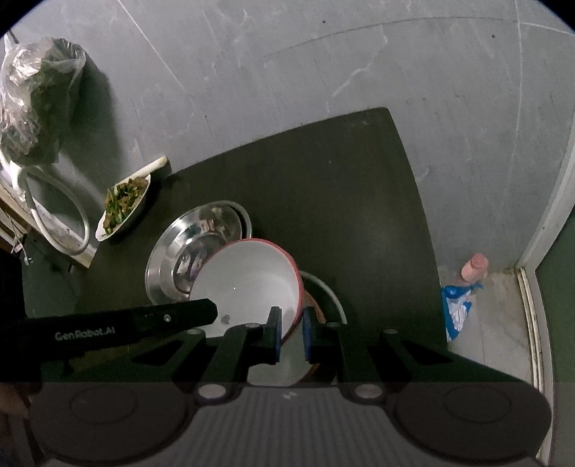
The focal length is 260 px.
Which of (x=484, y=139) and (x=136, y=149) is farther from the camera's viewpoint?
(x=136, y=149)

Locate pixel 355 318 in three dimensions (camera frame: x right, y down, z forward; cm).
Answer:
(5.9, 6.3, 22.6)

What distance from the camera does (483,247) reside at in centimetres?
66.7

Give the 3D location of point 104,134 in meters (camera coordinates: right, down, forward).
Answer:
(-0.433, -0.265, 0.469)

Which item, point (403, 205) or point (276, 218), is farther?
point (276, 218)

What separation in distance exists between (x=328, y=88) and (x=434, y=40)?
20.0cm

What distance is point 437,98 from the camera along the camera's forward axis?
0.35 meters

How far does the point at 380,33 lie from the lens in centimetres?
28.1

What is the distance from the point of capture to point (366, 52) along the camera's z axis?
1.027 feet

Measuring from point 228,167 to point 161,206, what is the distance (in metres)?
0.17

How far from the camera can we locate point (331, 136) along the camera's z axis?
1.282ft

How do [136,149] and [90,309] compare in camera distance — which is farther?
[136,149]

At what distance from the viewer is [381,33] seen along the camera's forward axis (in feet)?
0.92

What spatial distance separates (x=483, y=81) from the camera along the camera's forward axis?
29.2cm

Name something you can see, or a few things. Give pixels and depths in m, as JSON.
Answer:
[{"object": "bowl", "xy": [248, 284], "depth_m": 0.180}, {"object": "grey floor", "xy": [323, 61], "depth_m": 0.339}, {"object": "dark green table", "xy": [341, 201], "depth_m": 0.308}]

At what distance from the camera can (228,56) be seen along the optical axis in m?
0.34

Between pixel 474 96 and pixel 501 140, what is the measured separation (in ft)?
0.41

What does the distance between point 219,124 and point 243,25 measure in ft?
0.68
